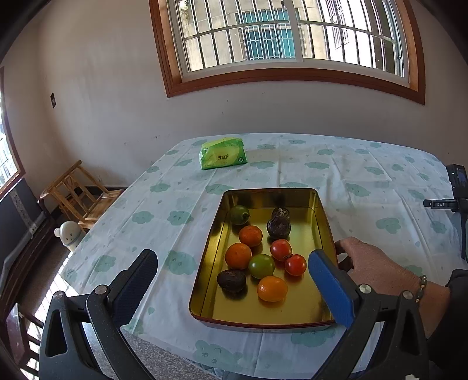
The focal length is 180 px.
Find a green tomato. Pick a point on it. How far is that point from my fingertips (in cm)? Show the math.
Where the fingertips would meet: pixel (232, 245), depth ~ 13.1 cm
Green tomato: pixel (260, 264), depth ~ 22.7 cm
Forward = object depth - fingertip depth = 22.7 - 13.1 = 9.6 cm
Right of the fingertips ~ 3.7 cm
Down from the fingertips ~ 5.3 cm
Total distance = sqrt(forward**2 + right**2 + down**2) = sqrt(9.6**2 + 3.7**2 + 5.3**2) = 11.6 cm
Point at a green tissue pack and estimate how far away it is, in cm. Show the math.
Pixel: (223, 152)
Edge pixels: (199, 156), (243, 149)
Apparent span = sqrt((243 - 199)**2 + (156 - 149)**2) = 45 px
Physical span ~ 13.1 cm
Depth = focal length * physical span / apparent span = 180 * 13.1 / 45 = 52.4 cm
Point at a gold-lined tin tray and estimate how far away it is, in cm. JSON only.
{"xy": [303, 309], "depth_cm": 19.2}
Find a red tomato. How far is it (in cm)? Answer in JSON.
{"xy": [294, 265], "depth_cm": 22.3}
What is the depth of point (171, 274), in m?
0.266
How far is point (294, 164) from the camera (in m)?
0.476
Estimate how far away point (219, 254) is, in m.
0.286
